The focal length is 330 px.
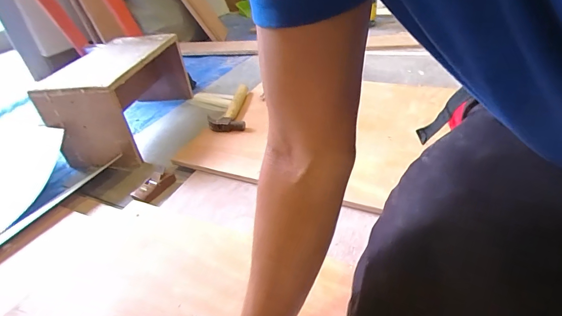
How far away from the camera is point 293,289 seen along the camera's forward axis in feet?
1.052

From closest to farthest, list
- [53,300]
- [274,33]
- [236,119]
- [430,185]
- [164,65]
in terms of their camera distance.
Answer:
[274,33] < [430,185] < [53,300] < [236,119] < [164,65]

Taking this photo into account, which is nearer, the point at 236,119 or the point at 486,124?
the point at 486,124

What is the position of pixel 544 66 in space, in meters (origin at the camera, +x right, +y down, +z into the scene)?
(0.146, -0.051, 0.182)

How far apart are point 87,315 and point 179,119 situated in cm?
76.7

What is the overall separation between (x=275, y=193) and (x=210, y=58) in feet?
4.624

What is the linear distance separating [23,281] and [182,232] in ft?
0.956

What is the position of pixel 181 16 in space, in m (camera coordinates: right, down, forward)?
(-0.517, -0.735, 1.699)

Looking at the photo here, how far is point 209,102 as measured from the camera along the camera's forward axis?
1.294 metres

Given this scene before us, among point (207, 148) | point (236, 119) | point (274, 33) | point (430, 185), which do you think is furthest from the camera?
point (236, 119)

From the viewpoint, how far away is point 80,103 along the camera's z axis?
2.644 ft

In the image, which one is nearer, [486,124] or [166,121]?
[486,124]

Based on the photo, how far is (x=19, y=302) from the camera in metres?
0.549

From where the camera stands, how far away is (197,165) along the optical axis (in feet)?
2.697

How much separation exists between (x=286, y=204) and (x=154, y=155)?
2.596 feet

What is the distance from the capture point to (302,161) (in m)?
0.276

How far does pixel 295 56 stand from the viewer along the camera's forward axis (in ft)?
0.757

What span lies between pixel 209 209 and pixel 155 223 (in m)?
0.113

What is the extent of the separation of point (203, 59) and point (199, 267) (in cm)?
121.8

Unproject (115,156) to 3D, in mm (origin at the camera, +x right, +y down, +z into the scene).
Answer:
(-442, -3, 873)

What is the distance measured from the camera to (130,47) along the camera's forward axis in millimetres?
1151

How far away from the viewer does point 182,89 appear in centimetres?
122.3
